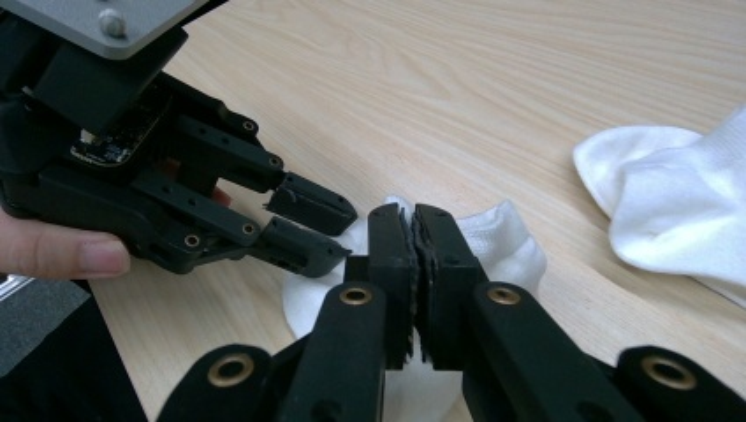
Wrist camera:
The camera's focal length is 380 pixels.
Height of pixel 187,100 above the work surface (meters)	0.076
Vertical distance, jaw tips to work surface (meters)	0.073
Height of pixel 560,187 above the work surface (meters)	0.000
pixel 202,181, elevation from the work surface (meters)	0.047
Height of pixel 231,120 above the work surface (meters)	0.061
